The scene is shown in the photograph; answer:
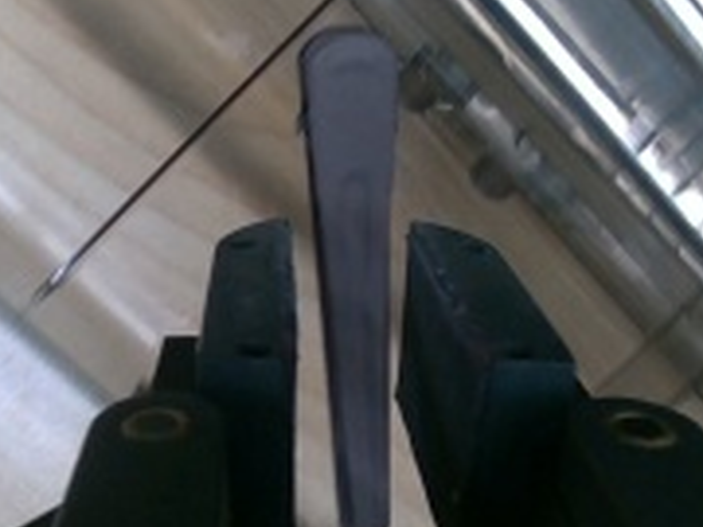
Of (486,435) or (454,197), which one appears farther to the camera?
(454,197)

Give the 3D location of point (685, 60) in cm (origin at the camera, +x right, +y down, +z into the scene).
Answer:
(7.7, -4.8, 20.5)

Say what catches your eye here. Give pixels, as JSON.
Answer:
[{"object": "slim grey handle", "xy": [345, 267]}]

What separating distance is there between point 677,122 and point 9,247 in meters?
0.159

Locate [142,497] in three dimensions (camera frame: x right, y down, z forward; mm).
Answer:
(-15, 17, 61)

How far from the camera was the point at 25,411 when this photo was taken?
19.6cm

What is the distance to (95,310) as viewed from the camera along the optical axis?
194 mm

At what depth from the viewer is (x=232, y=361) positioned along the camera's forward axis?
0.245 feet

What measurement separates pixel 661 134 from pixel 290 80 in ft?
0.291

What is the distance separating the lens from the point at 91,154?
0.189 m

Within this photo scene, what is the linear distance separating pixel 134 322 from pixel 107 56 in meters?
0.061

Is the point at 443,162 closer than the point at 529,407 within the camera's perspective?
No

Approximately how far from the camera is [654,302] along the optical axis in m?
0.212

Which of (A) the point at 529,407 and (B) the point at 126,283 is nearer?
(A) the point at 529,407

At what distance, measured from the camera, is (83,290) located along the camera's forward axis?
193 mm

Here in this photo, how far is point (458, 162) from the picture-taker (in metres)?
0.200

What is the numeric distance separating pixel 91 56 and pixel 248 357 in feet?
0.437

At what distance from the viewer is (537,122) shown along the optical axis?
0.664 feet
